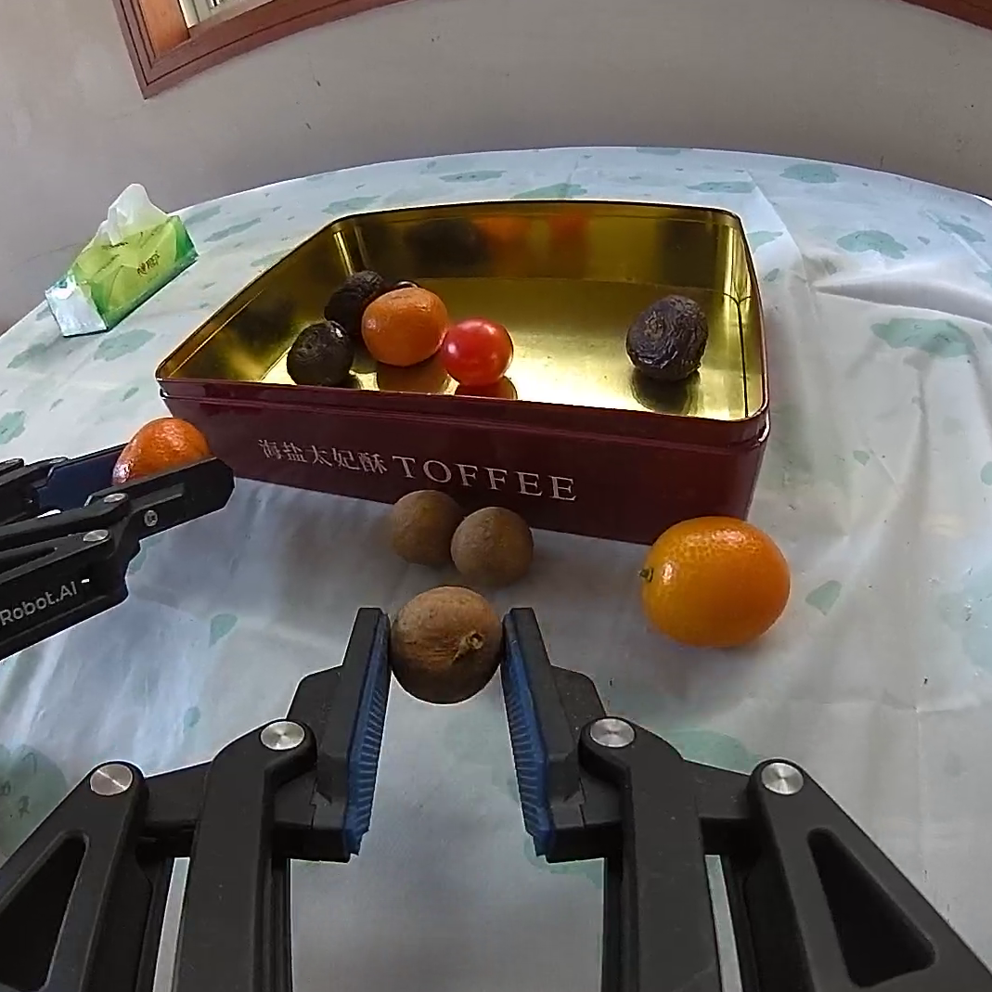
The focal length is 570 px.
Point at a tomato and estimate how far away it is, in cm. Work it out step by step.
Position in the image: (475, 345)
Edges: (440, 352), (512, 352)
Span in pixels = 512 - 440 = 72 px
Physical span: about 3.1 cm
Distance = focal length * physical span / span in pixels = 570 * 3.1 / 72 = 24.5 cm
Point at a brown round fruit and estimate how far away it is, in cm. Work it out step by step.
Position in the image: (444, 635)
Edges: (445, 586), (445, 702)
Span in pixels = 702 - 586 = 116 px
Physical span: about 2.4 cm
Distance = focal length * physical span / span in pixels = 570 * 2.4 / 116 = 11.8 cm
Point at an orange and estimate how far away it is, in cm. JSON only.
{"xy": [717, 580], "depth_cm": 12.8}
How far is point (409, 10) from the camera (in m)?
0.556
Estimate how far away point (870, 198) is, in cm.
35.8
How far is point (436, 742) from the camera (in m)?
0.141
